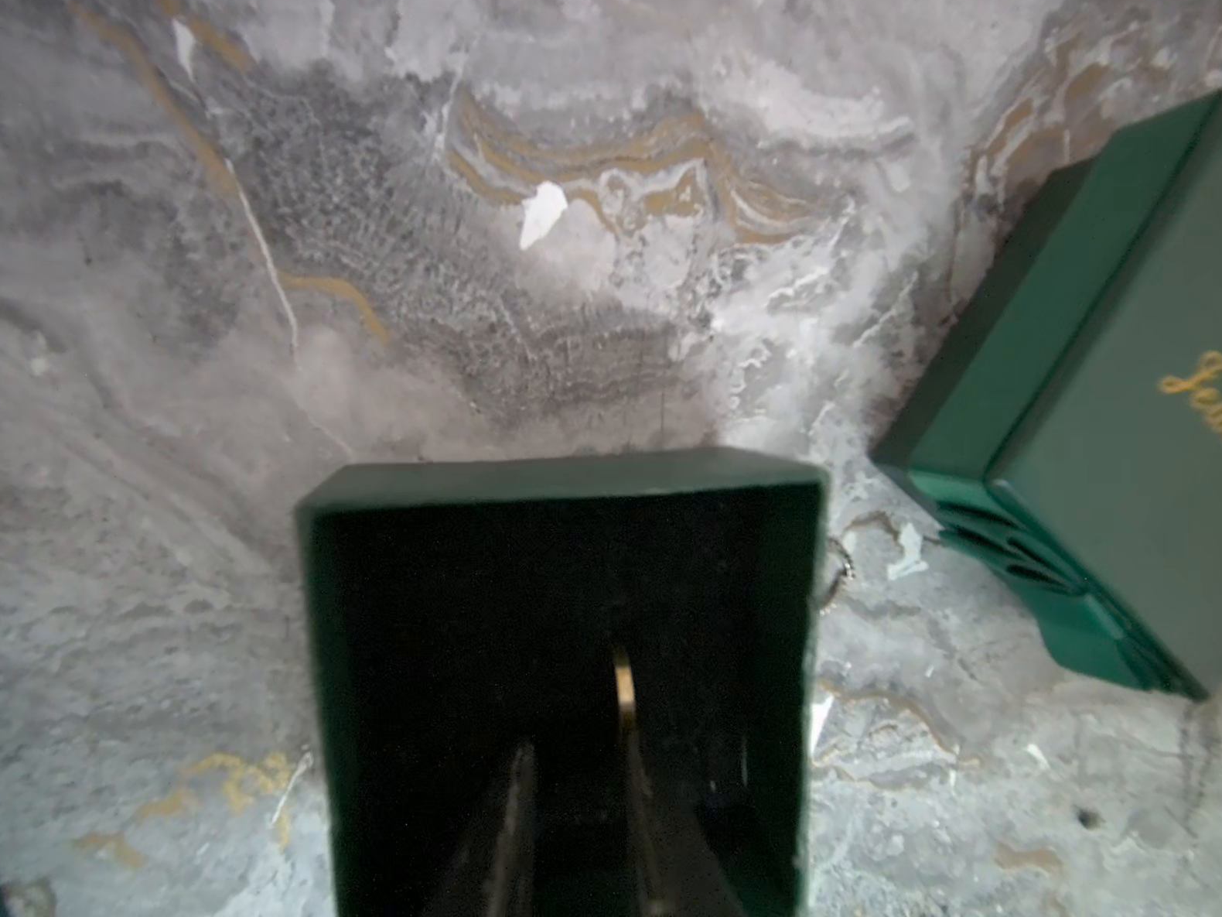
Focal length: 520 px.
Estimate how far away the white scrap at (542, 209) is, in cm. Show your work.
True size ≈ 1.1 cm
Opposite edges: (520, 233), (562, 189)
Size in the image = √((562 − 520)² + (233 − 189)²) = 61 px
Distance = focal length × true size / size in the image = 520 × 1.1 / 61 = 9.4 cm
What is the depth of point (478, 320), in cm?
9.9
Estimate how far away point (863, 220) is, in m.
0.116
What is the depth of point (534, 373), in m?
0.103
